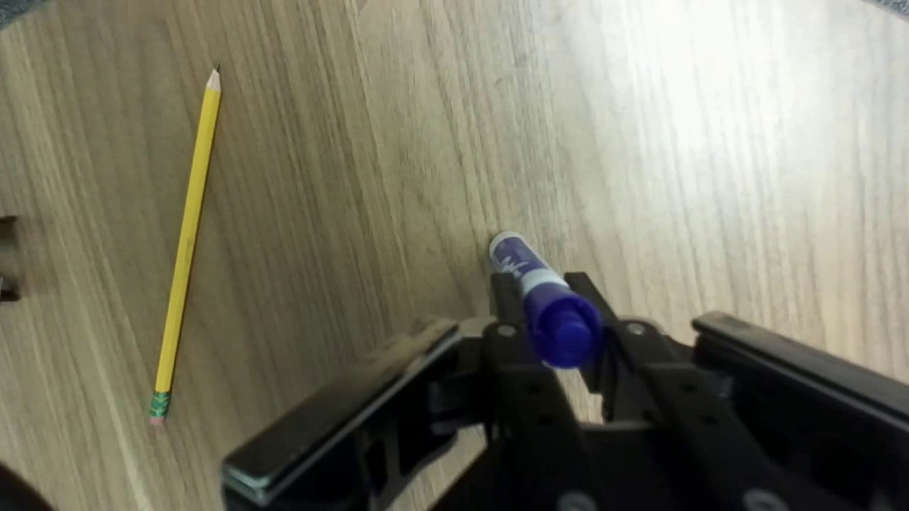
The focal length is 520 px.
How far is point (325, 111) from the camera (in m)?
0.253
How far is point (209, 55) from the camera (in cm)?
25.2
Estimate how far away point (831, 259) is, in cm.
24.0
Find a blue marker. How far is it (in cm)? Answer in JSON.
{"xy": [563, 316], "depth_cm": 13.6}
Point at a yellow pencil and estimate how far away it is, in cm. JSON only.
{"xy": [213, 87], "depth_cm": 25.2}
